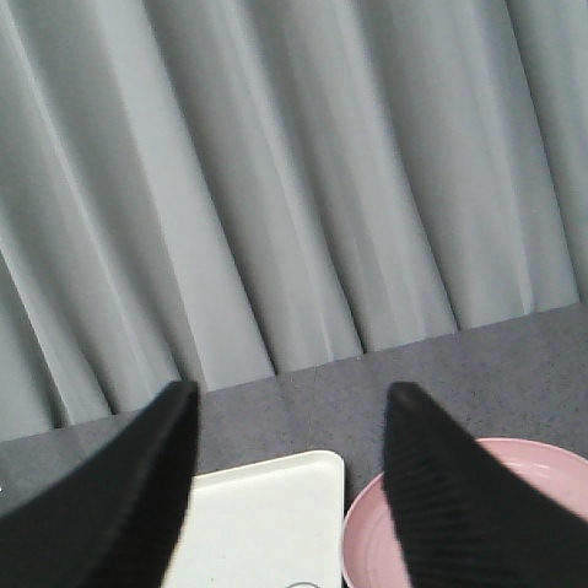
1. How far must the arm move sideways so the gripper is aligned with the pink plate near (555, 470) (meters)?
0.202m to the right.
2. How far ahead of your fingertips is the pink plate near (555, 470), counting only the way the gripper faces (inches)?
10.9in.
